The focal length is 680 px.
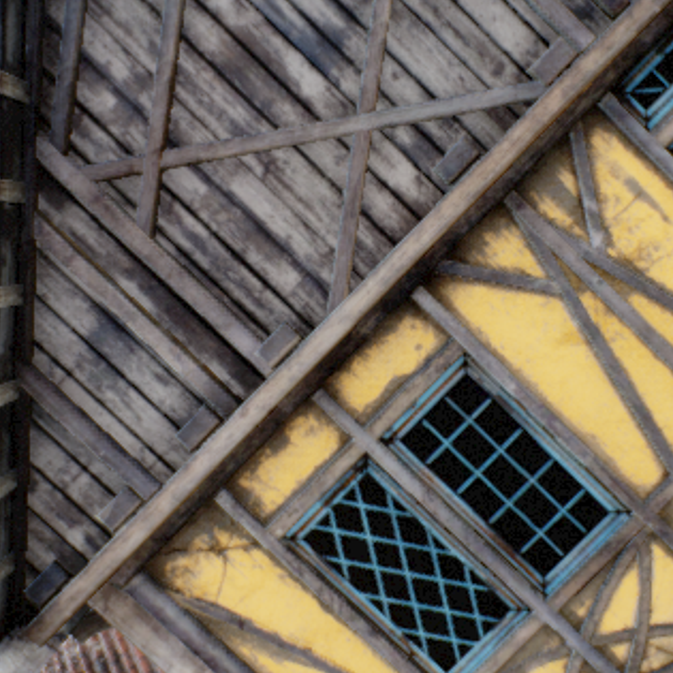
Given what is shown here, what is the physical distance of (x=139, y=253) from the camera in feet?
11.5

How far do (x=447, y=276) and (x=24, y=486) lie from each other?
246 centimetres

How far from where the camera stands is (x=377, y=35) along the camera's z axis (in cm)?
329

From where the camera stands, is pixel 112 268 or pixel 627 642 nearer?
pixel 112 268

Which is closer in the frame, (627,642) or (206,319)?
(206,319)

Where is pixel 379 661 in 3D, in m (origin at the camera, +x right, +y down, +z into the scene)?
(0.26, 1.84, 4.03)

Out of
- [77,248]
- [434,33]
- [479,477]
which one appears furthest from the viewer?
[479,477]

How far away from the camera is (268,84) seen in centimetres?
339

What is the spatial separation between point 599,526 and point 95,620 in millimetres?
3154

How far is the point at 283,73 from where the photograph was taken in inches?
133

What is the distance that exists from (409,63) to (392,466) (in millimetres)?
2148

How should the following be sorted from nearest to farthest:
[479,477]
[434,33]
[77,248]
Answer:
[434,33] → [77,248] → [479,477]

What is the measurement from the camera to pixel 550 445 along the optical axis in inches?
149

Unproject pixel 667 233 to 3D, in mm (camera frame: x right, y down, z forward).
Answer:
(1819, -566, 3585)

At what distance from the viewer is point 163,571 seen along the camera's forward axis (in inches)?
159

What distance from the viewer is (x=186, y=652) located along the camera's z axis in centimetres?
412

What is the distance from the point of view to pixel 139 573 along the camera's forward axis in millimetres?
4016

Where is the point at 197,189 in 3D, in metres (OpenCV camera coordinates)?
(-0.69, -0.75, 3.48)

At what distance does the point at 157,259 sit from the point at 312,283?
79 centimetres

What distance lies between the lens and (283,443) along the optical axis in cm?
389

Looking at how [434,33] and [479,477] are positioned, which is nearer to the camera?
[434,33]

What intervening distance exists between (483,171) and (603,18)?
973 millimetres

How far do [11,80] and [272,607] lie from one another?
3.07 m
